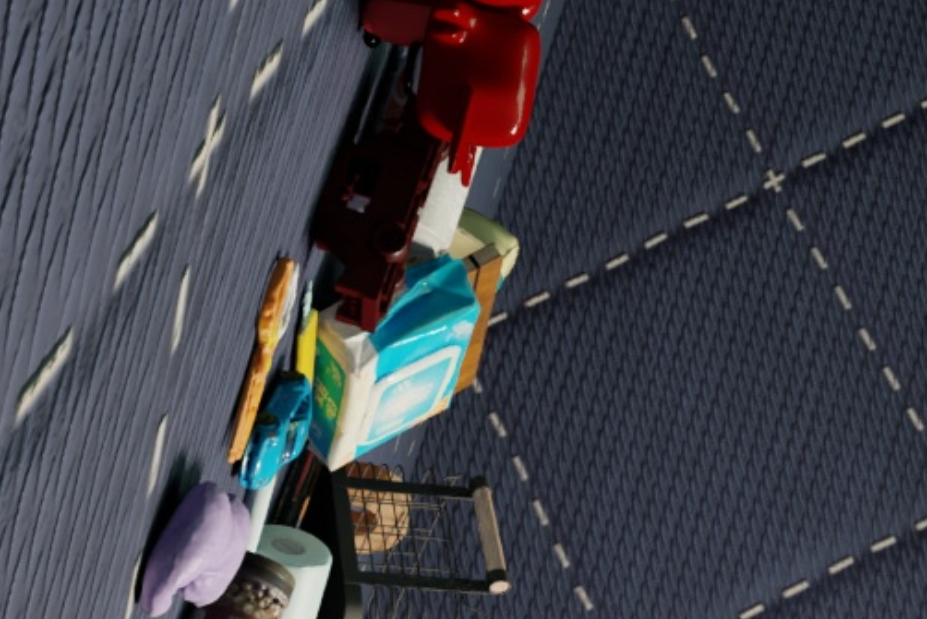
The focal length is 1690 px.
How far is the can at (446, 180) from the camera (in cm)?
118.6
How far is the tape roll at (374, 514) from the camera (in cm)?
146.0
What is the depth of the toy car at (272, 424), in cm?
108.7
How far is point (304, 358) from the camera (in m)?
1.17
